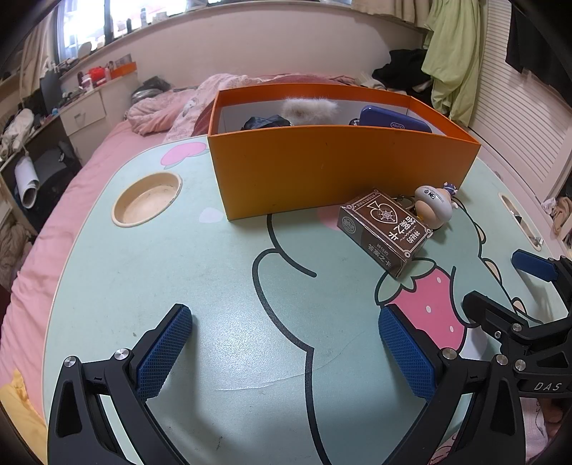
**Question:** Does the spot at (164, 164) appear deeper in the image than the spot at (120, 332)?
**Answer:** Yes.

**Question:** Please tell me the depth of the blue case at (390, 120) as seen from the camera. Reply in plain English.
**Answer:** The blue case at (390, 120) sits about 0.144 m away.

**Question:** Judging from the image, how far is the spot at (260, 427) from the blue case at (390, 120)? Reply in plain English.
**Answer:** The distance is about 0.219 m.

**Question:** The spot at (233, 72) — depth? Reply in plain English.
**Answer:** 1.006 m.

**Question:** whether the spot at (157, 150) is farther from the viewer than the spot at (260, 427)
**Answer:** Yes.

**Question:** Depth of the spot at (192, 406) from the viewer? Reply in plain English.
**Answer:** That's 0.080 m.

